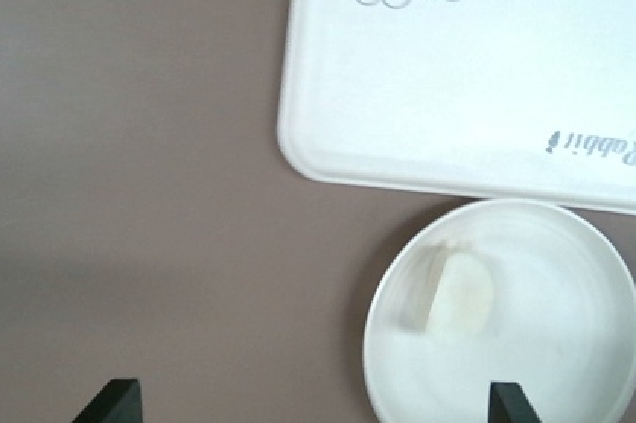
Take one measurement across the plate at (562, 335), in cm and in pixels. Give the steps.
Real size ≈ 19.6 cm
Opposite edges: (367, 385), (635, 290)
Apparent size = √((635 − 367)² + (385 − 290)²) = 284 px
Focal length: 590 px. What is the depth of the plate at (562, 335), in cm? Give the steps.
Depth = focal length × real size ÷ apparent size = 590 × 19.6 ÷ 284 = 40.7 cm
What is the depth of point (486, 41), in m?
0.407
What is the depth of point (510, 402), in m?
0.136
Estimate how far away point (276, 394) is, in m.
0.405
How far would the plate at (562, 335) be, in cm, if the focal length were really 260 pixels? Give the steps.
Depth = focal length × real size ÷ apparent size = 260 × 19.6 ÷ 284 = 17.9 cm
